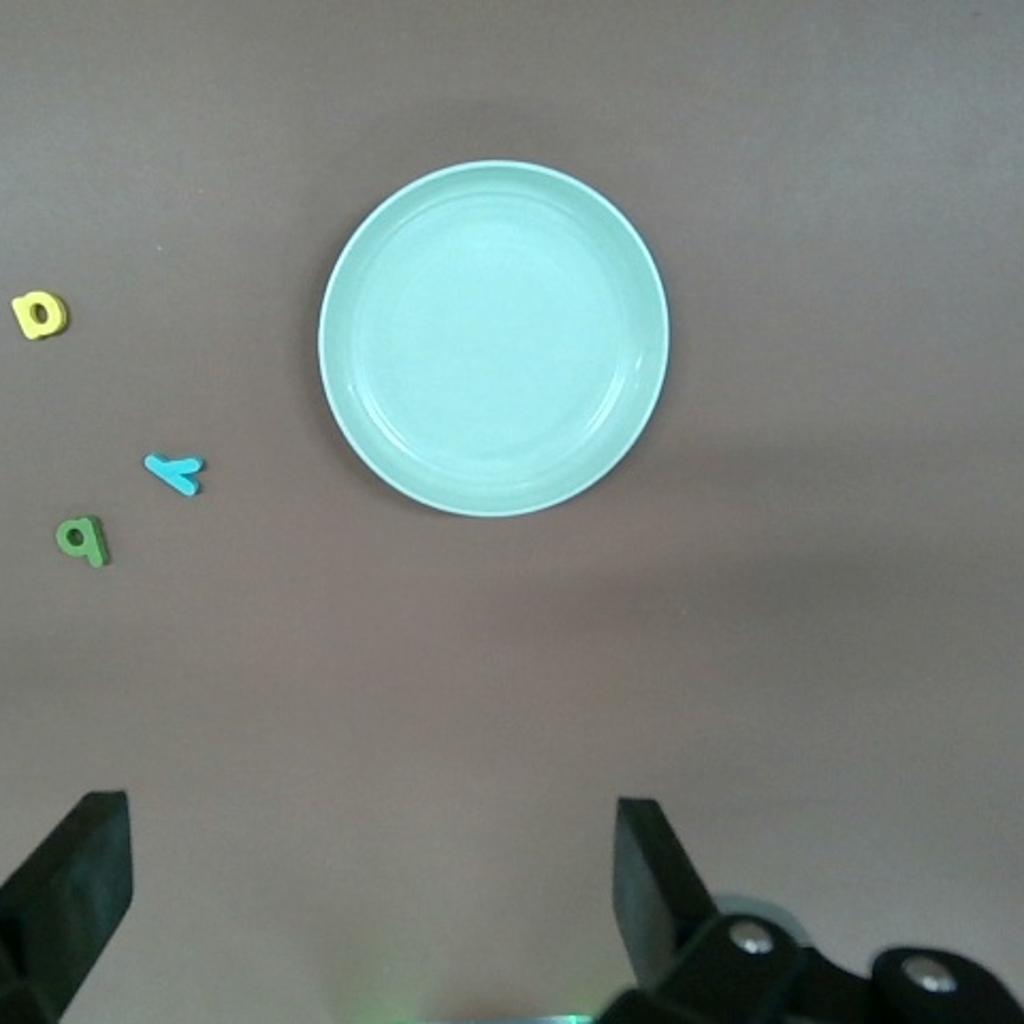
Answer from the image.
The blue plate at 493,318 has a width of 19.7 centimeters.
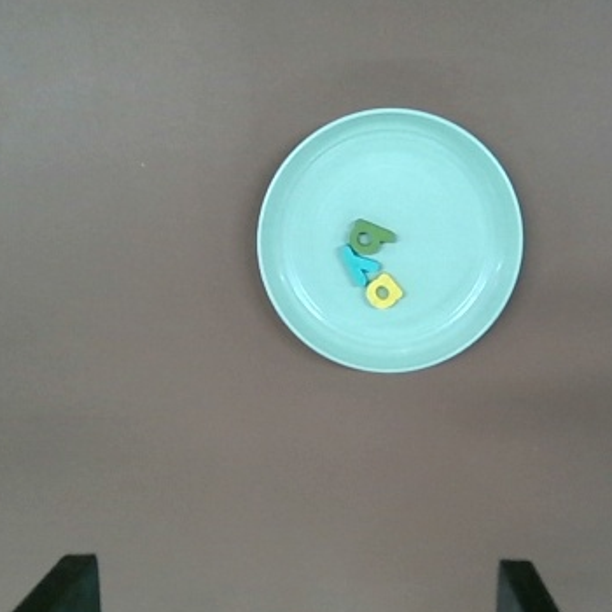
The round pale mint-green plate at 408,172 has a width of 19.8 centimeters.
